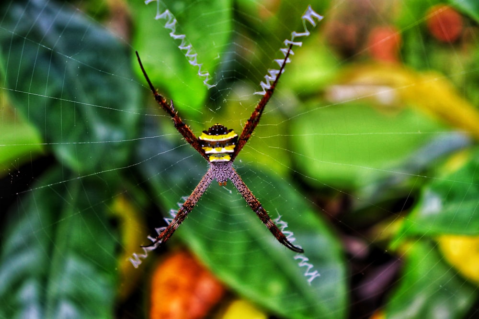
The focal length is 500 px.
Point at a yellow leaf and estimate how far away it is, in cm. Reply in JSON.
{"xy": [128, 241], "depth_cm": 13.2}
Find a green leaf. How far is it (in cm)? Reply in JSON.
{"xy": [356, 142], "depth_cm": 12.8}
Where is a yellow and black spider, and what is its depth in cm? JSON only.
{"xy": [219, 160], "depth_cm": 12.9}
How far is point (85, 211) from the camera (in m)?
0.131
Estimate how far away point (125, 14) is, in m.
0.122
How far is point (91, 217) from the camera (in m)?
0.132
